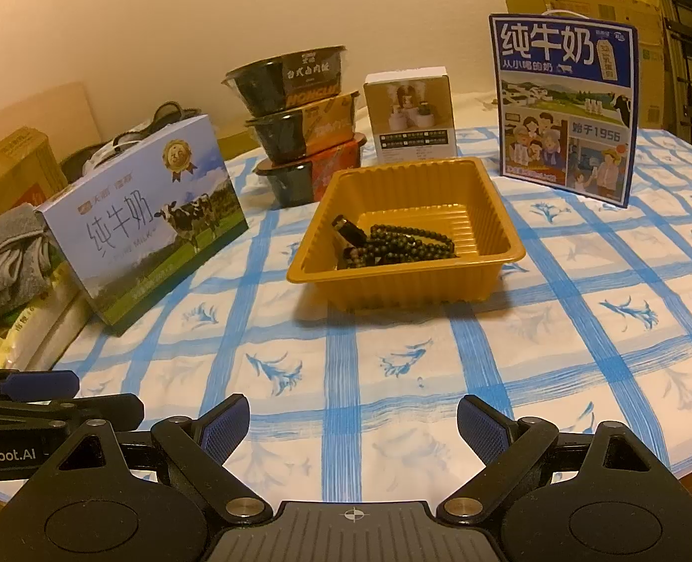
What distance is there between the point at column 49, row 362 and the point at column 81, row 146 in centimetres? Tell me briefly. That's roughly 114.3 cm.
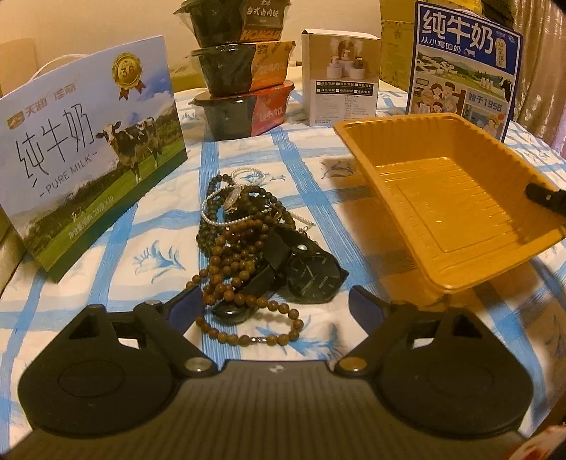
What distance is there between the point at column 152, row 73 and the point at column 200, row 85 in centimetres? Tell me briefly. That's roughly 54.0 cm.
